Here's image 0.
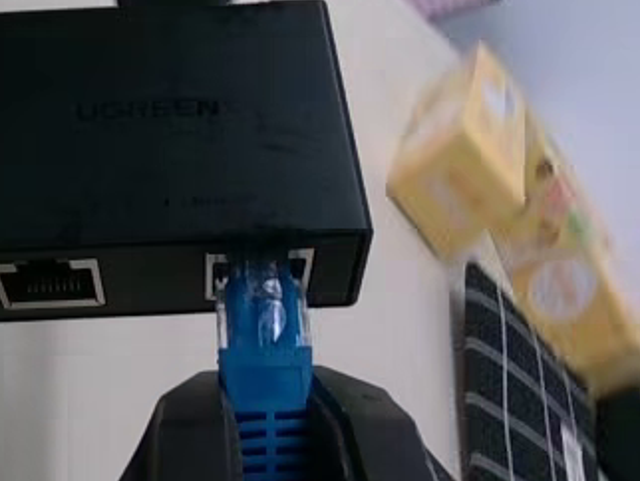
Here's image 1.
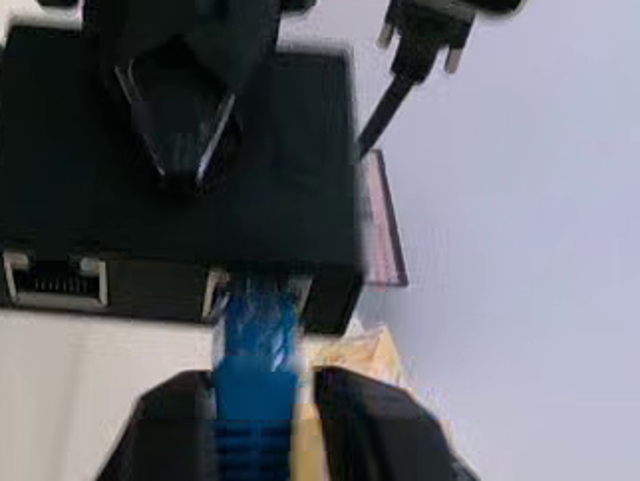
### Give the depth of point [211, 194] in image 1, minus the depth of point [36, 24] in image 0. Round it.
-2cm

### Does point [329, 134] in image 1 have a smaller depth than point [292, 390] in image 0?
no

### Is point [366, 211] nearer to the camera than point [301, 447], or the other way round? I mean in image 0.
point [301, 447]

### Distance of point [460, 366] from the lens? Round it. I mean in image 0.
43cm

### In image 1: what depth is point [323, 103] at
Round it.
12cm

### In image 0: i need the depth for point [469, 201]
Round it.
46cm

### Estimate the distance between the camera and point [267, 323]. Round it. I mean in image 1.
10cm

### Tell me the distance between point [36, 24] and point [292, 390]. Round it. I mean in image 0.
8cm

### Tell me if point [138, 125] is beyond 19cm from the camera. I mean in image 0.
no

